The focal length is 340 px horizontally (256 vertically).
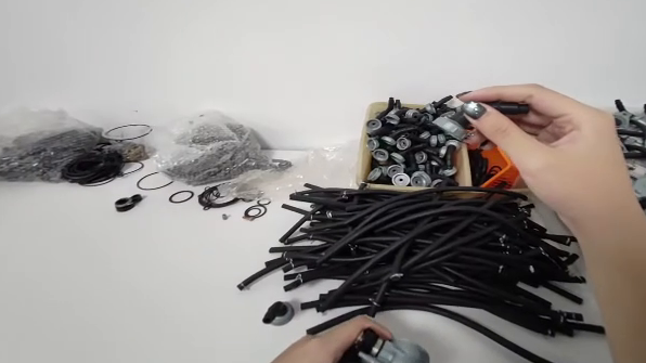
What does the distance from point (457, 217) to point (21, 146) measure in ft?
2.333

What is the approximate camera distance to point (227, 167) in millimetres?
577

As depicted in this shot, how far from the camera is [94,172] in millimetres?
639

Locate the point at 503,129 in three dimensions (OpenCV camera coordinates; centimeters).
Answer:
(9.9, -3.5, 17.0)

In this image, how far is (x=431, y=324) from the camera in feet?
1.210

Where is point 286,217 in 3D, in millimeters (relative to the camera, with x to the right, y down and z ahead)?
(-46, 60, 517)

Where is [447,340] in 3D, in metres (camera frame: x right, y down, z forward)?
(0.118, 0.186, 0.359)

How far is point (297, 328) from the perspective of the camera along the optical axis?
38.9 centimetres

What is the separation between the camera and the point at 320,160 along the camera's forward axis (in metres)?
0.547

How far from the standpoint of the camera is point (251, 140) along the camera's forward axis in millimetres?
617

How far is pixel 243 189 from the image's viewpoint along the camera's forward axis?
57.3 centimetres

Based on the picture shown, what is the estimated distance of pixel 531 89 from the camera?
0.549 ft

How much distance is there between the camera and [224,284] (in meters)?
0.434

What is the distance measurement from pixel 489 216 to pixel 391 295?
0.477 ft

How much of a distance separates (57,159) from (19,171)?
0.154ft
